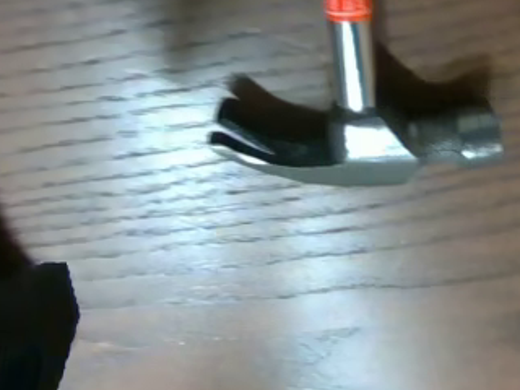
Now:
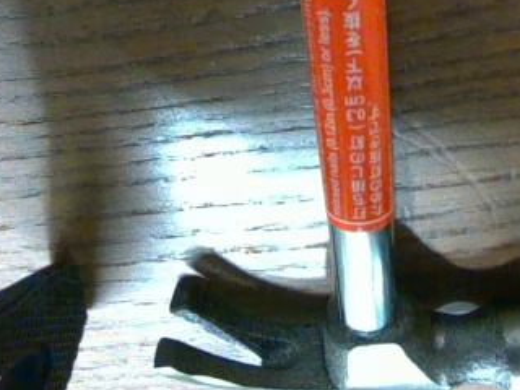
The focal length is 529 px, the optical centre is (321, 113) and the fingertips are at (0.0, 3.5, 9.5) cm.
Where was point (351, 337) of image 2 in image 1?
[348, 114]
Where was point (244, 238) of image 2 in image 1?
[268, 63]
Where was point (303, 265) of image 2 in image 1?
[311, 85]
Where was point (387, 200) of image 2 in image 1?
[368, 0]
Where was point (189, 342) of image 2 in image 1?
[232, 135]
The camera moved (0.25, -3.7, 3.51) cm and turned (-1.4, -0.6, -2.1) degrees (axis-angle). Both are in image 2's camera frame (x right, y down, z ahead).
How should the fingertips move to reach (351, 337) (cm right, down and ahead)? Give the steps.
Match in image 1: (348, 114)
Lens distortion: small
Corrected for the turn = (348, 114) rotated by (1.4, 0.6, 2.1) degrees = (354, 102)
Parallax in y = 102 - 337 = -235 px
Pixels from centre = 102 - 113 = -11 px
Depth = (focal length * move down - pixels from centre * move ahead) / parallax = (529 * (-3.7) - (-11) * 3.51) / (-235) = (-1957.3 - (-38.61)) / (-235) = -1918.69 / (-235) = 8.2 cm
Right of the camera = (x - centre x) * depth / focal length = (351 - 321) * 8.2 / 529 = 0.5 cm
Down from the camera = (y - centre y) * depth / focal length = (337 - 113) * 8.2 / 529 = 3.5 cm
Offset = (right, down, depth) - fingertips = (0.5, 3.5, 8.2) - (0.0, 3.5, 9.5) = (0.5, 0.0, -1.3) cm
Between the fingers? yes
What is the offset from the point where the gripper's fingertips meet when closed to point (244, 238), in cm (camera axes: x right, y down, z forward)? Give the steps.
Match in image 1: (268, 63)
Lens distortion: small
Corrected for the turn = (268, 63) rotated by (1.4, 0.6, 2.1) degrees = (276, 48)
Parallax in y = 48 - 238 = -190 px
Pixels from centre = 48 - 113 = -65 px
Depth = (focal length * move down - pixels from centre * move ahead) / parallax = (529 * (-3.7) - (-65) * 3.51) / (-190) = (-1957.3 - (-228.15)) / (-190) = -1729.15 / (-190) = 9.1 cm
Right of the camera = (x - centre x) * depth / focal length = (244 - 321) * 9.1 / 529 = -1.3 cm
Down from the camera = (y - centre y) * depth / focal length = (238 - 113) * 9.1 / 529 = 2.2 cm
Offset = (right, down, depth) - fingertips = (-1.3, 2.2, 9.1) - (0.0, 3.5, 9.5) = (-1.3, -1.3, -0.4) cm
Between the fingers? maybe
